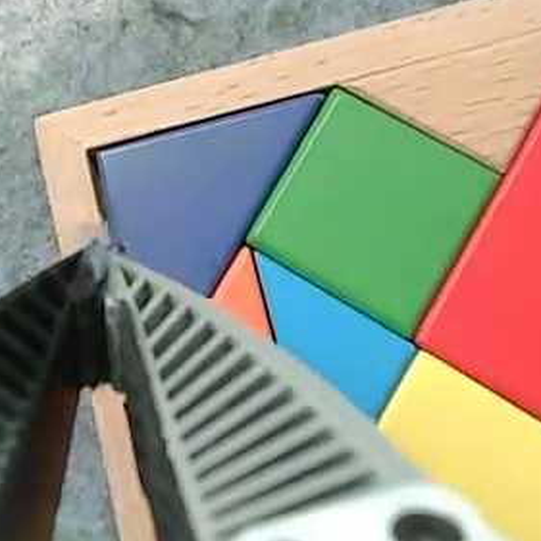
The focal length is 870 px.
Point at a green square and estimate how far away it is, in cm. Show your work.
Position in the image: (376, 208)
Edges: (290, 163), (453, 257)
Size in the image = √((453 - 290)² + (257 - 163)²) = 188 px
Physical size ≈ 3.4 cm
Depth = focal length × physical size / size in the image = 870 × 3.4 / 188 = 15.7 cm
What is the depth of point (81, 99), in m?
0.188
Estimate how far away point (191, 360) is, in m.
0.103
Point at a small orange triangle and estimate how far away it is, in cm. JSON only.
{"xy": [245, 295], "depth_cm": 16.5}
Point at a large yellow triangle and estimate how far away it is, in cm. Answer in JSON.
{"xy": [540, 480], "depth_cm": 15.1}
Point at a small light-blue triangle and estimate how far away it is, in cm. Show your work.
Position in the image: (337, 339)
Edges: (268, 306), (397, 382)
Size in the image = √((397 - 268)² + (382 - 306)²) = 150 px
Physical size ≈ 2.7 cm
Depth = focal length × physical size / size in the image = 870 × 2.7 / 150 = 15.7 cm
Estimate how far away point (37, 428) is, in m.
0.099
